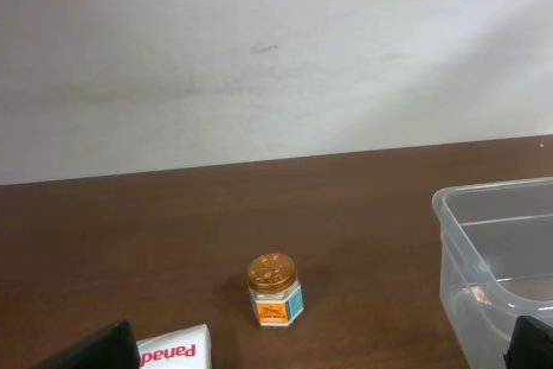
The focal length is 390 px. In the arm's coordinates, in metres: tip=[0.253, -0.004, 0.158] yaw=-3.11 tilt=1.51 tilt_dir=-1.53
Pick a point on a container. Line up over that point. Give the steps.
Container: at (271, 271)
Where the gripper would land: below the picture
Error right in the picture ~ -0.052 m
Error up in the picture ~ 0.172 m
Picture right, in the arm's axes = (cos(yaw), sin(yaw)) = (cos(-3.11), sin(-3.11)) = (-1.000, -0.032)
Picture up, in the arm's axes = (-sin(yaw), cos(yaw)) = (0.032, -1.000)
Move = error right * picture right + error up * picture up = -0.052 * (-1.000, -0.032) + 0.172 * (0.032, -1.000) = (0.058, -0.170) m
New position = tip + move = (0.253, -0.004) + (0.058, -0.170) = (0.311, -0.174) m
Distance to move = sqrt(0.058**2 + (-0.170)**2) = 0.180 m
Already lined up (within 0.02 m)? 0.180 >= 0.02, so no
